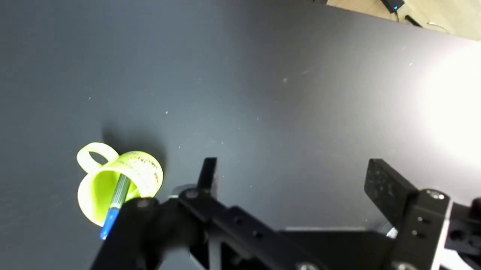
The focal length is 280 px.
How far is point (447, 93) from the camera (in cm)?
43.8
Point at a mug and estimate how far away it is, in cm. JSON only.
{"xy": [139, 170], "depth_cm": 38.2}
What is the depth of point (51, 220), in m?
0.474
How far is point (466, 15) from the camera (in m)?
1.065
